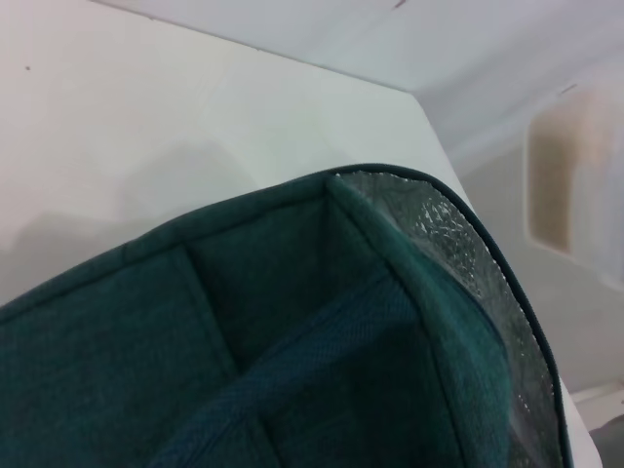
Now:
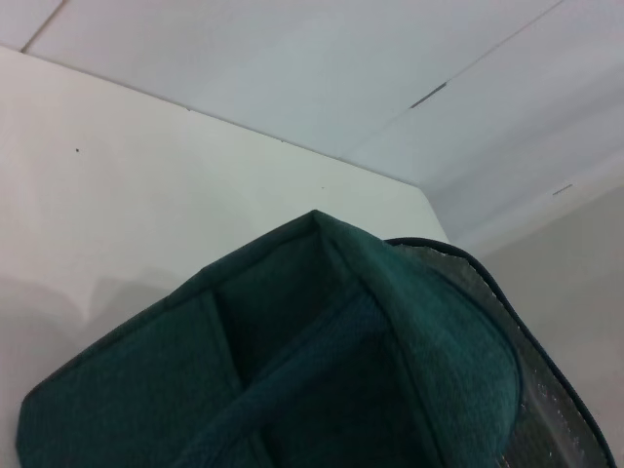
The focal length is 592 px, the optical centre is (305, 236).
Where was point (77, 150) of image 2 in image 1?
[27, 68]
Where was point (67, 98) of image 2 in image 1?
[13, 13]
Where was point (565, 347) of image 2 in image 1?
[566, 251]
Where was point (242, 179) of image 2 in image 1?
[213, 93]
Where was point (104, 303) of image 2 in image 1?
[62, 227]
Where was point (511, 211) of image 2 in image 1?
[512, 115]
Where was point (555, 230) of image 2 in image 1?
[560, 133]
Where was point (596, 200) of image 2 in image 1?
[603, 100]
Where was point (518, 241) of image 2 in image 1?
[521, 146]
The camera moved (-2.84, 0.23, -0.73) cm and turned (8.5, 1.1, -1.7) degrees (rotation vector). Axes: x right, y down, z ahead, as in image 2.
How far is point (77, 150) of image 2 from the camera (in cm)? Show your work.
Same point in image 1: (27, 68)
Lens distortion: small
Without the rotation = (27, 68) rotated by (-8.5, -1.1, 1.7) degrees = (26, 151)
Parallax in x = 26 - 77 = -51 px
Pixels from centre = 26 - 305 = -279 px
Depth = (focal length * move right - pixels from centre * move ahead) / parallax = (592 * (-2.84) - (-279) * (-0.73)) / (-51) = (-1681.28 - 203.67) / (-51) = -1884.95 / (-51) = 37.0 cm
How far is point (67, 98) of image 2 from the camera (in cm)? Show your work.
Same point in image 1: (13, 13)
Lens distortion: small
Without the rotation = (13, 13) rotated by (-8.5, -1.1, 1.7) degrees = (17, 99)
Parallax in x = 17 - 67 = -50 px
Pixels from centre = 17 - 305 = -288 px
Depth = (focal length * move right - pixels from centre * move ahead) / parallax = (592 * (-2.84) - (-288) * (-0.73)) / (-50) = (-1681.28 - 210.24) / (-50) = -1891.52 / (-50) = 37.8 cm
